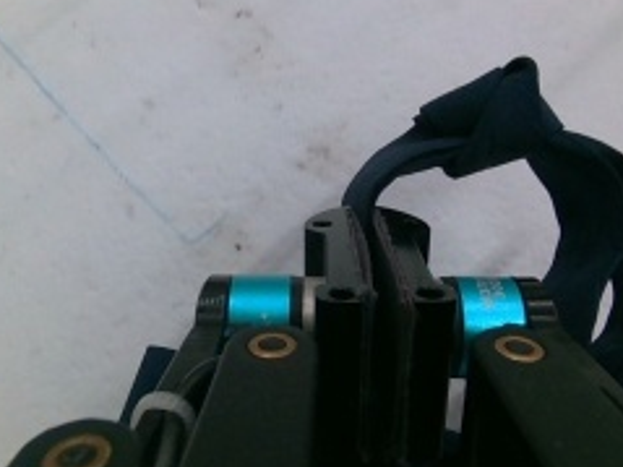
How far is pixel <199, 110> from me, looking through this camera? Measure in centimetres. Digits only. 16.9
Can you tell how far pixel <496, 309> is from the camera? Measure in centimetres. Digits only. 8.4
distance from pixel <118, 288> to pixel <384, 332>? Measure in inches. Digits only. 3.5
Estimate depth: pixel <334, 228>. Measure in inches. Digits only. 4.2
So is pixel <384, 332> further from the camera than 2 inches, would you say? Yes.
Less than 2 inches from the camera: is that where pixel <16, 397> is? No.
